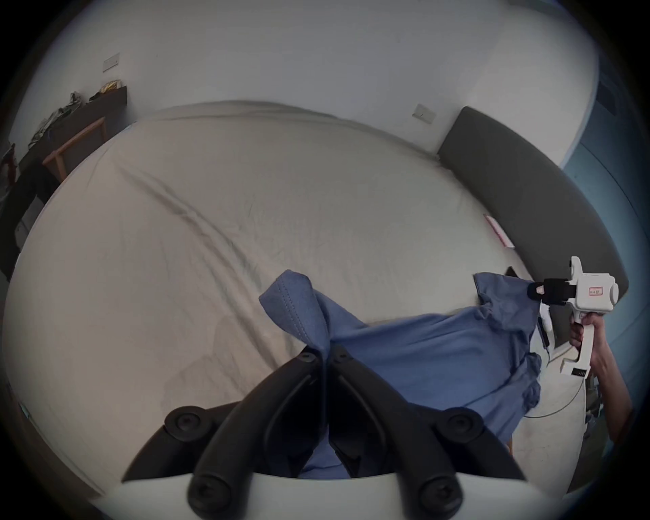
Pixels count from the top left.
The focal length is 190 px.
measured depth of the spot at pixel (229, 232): 0.265 m.
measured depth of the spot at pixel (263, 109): 0.720 m.
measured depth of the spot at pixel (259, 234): 0.279 m.
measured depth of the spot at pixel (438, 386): 0.194 m.
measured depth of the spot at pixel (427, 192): 0.588 m.
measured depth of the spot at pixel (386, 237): 0.361 m.
